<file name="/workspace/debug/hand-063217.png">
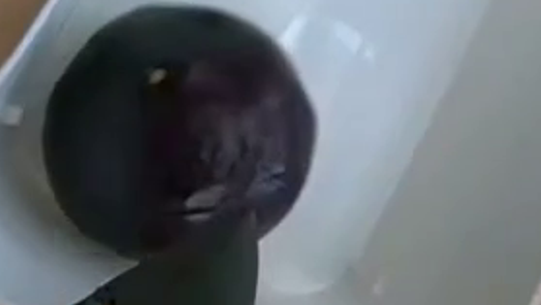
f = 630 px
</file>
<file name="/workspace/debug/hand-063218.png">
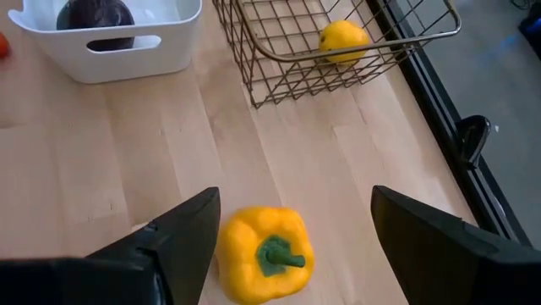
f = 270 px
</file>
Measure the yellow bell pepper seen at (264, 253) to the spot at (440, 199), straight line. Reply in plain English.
The distance from the yellow bell pepper seen at (264, 253) to the spot at (440, 199) is 26.2 cm.
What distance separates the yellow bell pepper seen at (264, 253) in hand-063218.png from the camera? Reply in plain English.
Measured from the camera, the yellow bell pepper seen at (264, 253) in hand-063218.png is 19.5 cm away.
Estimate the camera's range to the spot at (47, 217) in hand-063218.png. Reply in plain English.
The camera sees the spot at (47, 217) in hand-063218.png at a depth of 22.8 cm.
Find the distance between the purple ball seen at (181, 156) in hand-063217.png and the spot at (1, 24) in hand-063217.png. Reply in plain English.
The estimated distance from the spot at (1, 24) in hand-063217.png to the purple ball seen at (181, 156) in hand-063217.png is 7.8 cm.
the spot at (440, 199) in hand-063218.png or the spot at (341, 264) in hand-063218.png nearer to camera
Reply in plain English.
Between the spot at (341, 264) in hand-063218.png and the spot at (440, 199) in hand-063218.png, the nearer to the camera turns out to be the spot at (341, 264) in hand-063218.png.
